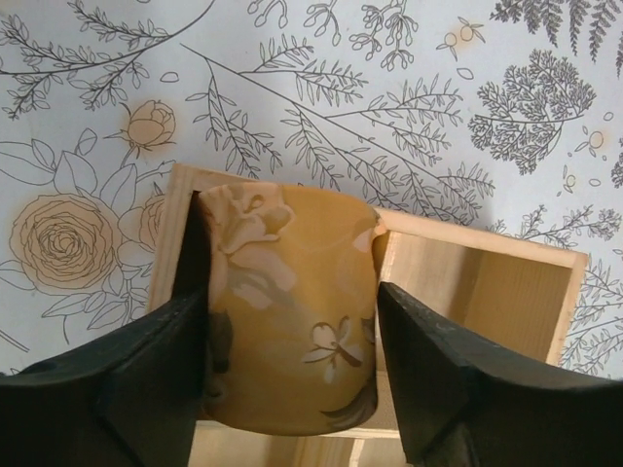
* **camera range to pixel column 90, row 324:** 0.17 metres
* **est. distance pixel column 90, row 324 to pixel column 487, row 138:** 0.20 metres
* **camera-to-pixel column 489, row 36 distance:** 0.20 metres
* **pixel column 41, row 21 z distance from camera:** 0.15 metres
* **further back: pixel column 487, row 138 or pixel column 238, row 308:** Pixel column 487, row 138
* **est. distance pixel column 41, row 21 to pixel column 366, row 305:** 0.15 metres
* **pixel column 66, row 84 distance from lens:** 0.15 metres
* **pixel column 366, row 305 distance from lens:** 0.12 metres
